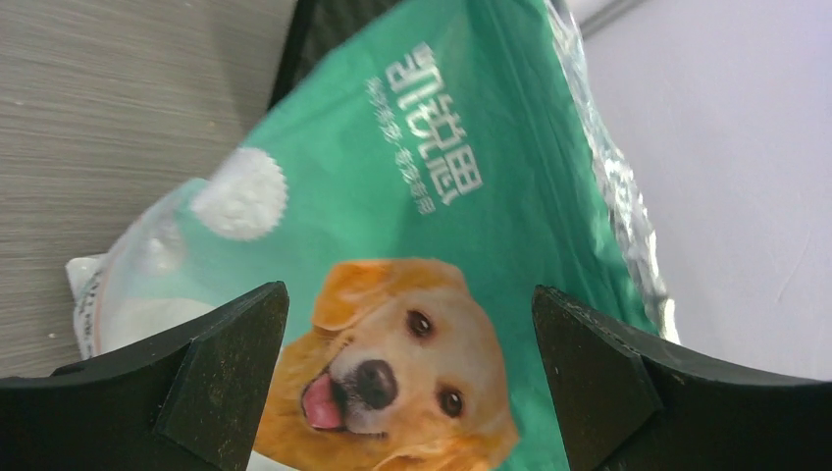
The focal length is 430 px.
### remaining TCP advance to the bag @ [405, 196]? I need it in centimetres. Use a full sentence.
The remaining forward travel before the fingers are even with the bag @ [405, 196] is 4.7 centimetres.

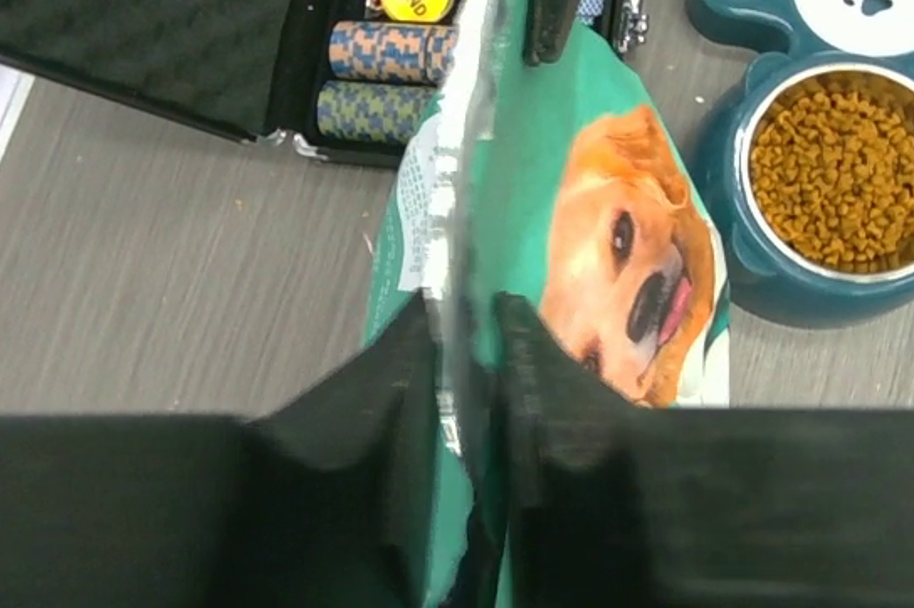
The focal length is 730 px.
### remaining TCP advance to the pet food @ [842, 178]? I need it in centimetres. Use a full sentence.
The remaining forward travel before the fingers are even with the pet food @ [842, 178] is 18.0 centimetres.

